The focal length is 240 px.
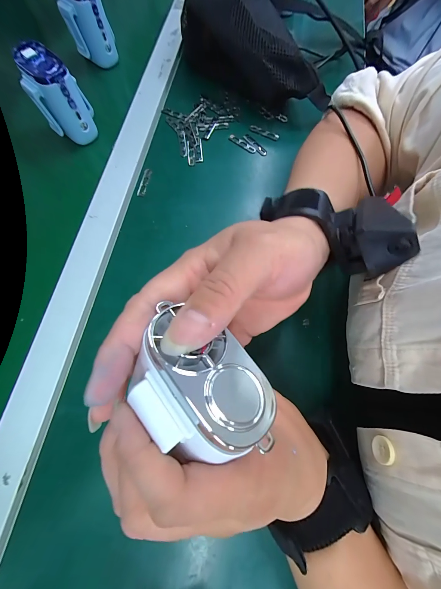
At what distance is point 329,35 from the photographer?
0.411m

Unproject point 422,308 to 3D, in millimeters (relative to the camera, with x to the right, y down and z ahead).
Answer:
(116, 8, 140)

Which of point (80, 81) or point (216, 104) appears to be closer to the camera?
point (216, 104)

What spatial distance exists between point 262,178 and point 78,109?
243 millimetres

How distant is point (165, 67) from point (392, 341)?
1.608ft

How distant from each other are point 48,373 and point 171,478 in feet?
0.696

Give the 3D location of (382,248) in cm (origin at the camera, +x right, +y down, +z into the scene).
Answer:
(9.3, -2.6, 13.9)

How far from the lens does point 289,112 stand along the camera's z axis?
37.4 cm

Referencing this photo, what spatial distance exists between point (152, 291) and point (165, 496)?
80 mm

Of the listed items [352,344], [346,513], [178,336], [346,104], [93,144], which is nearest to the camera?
[178,336]

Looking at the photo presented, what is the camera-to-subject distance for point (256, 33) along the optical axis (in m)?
0.295

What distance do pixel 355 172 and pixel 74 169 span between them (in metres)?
0.371

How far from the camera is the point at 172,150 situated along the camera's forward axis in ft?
1.099

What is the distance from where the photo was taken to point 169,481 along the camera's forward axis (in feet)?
0.295

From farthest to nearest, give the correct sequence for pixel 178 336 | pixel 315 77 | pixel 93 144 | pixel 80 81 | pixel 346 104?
pixel 80 81 → pixel 93 144 → pixel 315 77 → pixel 346 104 → pixel 178 336

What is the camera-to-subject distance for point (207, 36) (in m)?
0.327

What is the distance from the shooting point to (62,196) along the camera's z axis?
37.4 cm

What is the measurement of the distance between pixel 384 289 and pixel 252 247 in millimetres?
109

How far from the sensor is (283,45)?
0.297m

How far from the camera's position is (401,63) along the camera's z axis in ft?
1.943

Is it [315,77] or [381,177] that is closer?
[381,177]

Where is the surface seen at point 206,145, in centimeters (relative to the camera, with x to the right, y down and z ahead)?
(-1.9, -20.6, 33.7)

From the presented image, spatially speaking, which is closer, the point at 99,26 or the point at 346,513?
the point at 346,513
